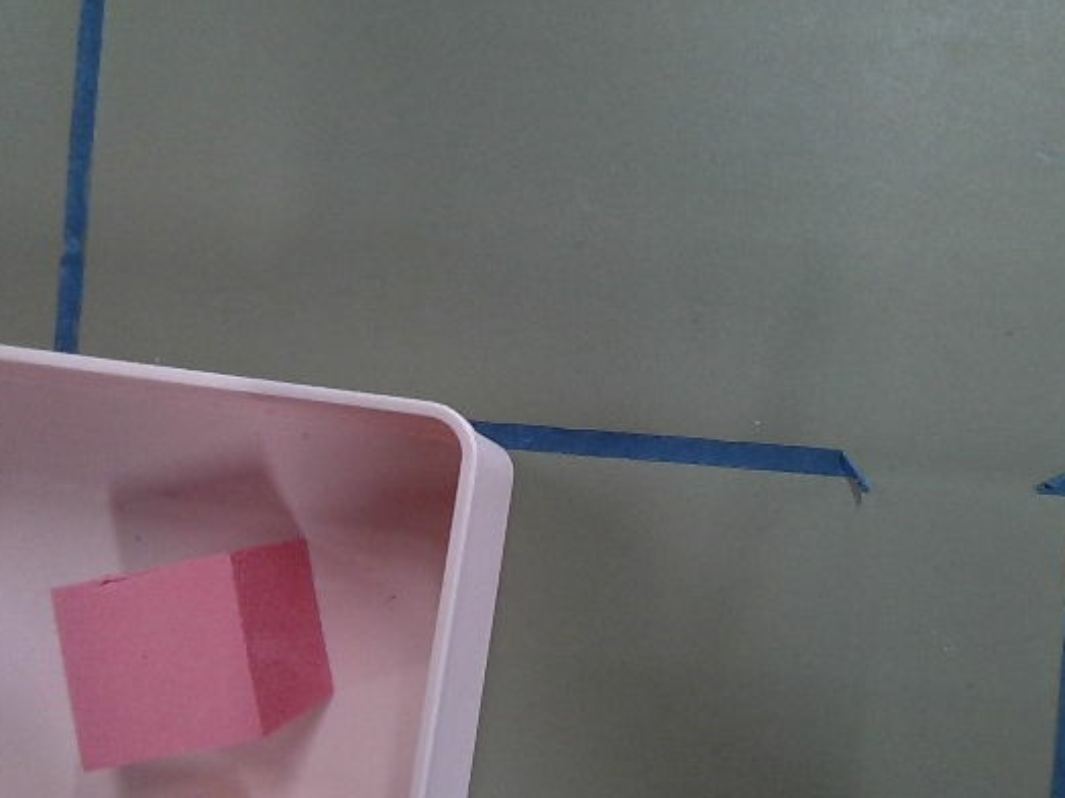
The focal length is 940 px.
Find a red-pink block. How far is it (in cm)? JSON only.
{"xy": [192, 652], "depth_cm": 30.4}
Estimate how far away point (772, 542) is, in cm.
35.1
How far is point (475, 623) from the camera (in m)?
0.310
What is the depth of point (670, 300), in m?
0.356
